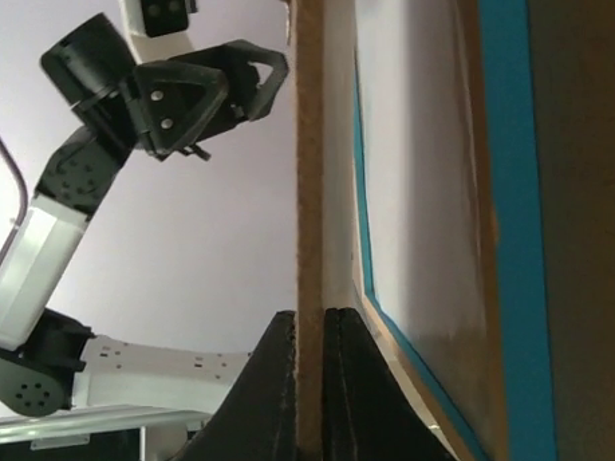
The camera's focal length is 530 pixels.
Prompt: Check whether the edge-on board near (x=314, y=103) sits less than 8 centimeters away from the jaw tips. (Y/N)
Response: Y

